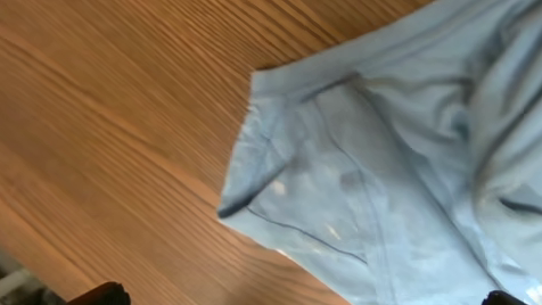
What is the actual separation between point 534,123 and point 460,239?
8.8cm

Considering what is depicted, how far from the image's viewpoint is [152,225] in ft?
1.150

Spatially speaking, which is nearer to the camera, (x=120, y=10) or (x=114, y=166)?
(x=120, y=10)

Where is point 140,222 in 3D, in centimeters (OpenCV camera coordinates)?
(-12.1, 6.6, 35.4)

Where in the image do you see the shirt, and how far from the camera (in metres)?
(430, 163), 0.232 metres

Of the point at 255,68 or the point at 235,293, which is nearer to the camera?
the point at 255,68

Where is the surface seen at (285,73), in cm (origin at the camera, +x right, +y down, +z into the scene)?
(1.0, -5.3, 25.4)

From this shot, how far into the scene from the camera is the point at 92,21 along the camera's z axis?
303 millimetres

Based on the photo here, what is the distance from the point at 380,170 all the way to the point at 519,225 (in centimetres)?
9.2

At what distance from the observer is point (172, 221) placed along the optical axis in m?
0.339

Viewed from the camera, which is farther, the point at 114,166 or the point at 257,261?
the point at 114,166

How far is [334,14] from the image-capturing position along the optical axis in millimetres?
232

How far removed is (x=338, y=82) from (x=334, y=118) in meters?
0.024

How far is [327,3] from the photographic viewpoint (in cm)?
23.1

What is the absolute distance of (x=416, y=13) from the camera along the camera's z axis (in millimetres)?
213

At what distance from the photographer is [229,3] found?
0.256 metres

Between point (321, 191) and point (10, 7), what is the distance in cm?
29.7

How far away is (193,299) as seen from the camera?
14.29 inches
